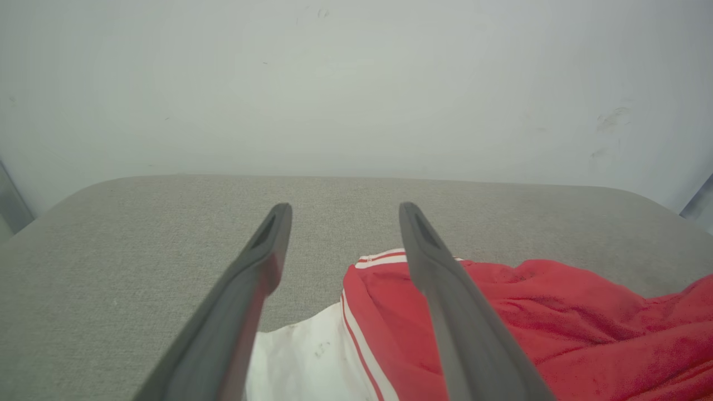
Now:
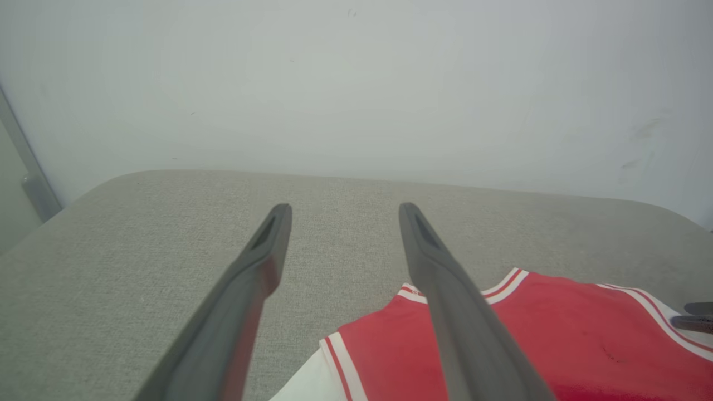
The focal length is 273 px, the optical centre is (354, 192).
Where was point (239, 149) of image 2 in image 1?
[216, 153]
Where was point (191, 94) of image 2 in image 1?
[164, 100]
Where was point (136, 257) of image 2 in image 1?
[108, 261]
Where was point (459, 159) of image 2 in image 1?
[435, 154]
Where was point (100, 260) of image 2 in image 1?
[72, 267]
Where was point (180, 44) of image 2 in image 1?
[151, 50]
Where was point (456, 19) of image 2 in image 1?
[424, 18]
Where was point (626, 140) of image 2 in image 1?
[594, 129]
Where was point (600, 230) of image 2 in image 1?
[569, 215]
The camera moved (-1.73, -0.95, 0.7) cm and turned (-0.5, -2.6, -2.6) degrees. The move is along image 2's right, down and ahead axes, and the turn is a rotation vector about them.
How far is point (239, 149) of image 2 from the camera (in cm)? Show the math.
In image 1: (216, 153)
Lens distortion: small
With the camera's turn undone = (216, 153) rotated by (0.5, 2.6, 2.6) degrees = (233, 146)
Parallax in x = 233 - 239 = -6 px, too small to triangulate
Depth by eye ≈ 61.0 cm
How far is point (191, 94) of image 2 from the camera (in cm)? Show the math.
In image 1: (164, 100)
Lens distortion: small
With the camera's turn undone = (164, 100) rotated by (0.5, 2.6, 2.6) degrees = (186, 92)
Parallax in x = 186 - 191 = -5 px, too small to triangulate
Depth by eye ≈ 54.5 cm
